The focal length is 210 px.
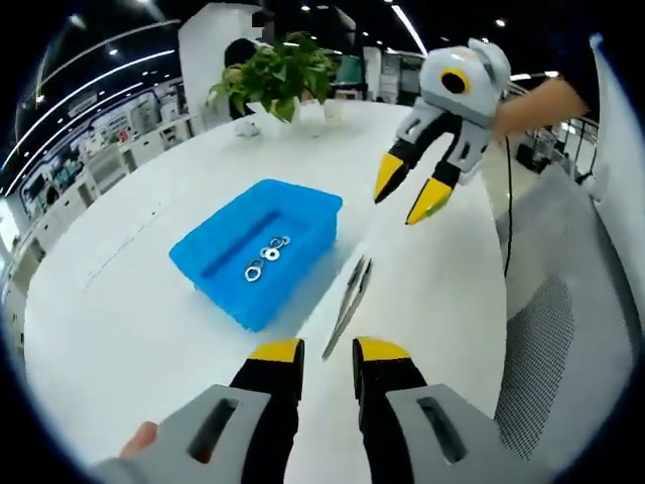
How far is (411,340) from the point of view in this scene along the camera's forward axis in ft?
0.552

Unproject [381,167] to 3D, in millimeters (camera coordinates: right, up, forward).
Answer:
(51, 70, 186)

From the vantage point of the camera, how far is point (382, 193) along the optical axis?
18.7 centimetres

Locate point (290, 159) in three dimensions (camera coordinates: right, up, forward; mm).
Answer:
(-83, 190, 458)

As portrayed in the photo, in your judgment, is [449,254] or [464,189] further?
[464,189]

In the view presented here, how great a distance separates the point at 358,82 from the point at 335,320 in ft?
6.064

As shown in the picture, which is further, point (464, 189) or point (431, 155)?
point (431, 155)

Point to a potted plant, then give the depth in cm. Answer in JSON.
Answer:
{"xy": [278, 77], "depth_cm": 38.3}

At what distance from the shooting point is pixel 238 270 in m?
0.226

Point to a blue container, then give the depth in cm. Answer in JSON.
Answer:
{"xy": [303, 216], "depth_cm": 27.6}

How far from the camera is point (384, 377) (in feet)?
0.220

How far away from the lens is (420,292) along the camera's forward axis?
205 mm

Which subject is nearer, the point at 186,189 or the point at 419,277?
the point at 419,277

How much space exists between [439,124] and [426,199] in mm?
90

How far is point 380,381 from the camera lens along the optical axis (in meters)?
0.065

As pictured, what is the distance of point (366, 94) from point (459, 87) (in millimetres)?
1788

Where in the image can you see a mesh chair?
(564, 354)

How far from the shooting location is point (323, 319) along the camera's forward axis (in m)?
0.187

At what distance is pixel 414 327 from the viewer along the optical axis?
0.177 m

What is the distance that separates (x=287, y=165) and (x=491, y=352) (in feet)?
1.541
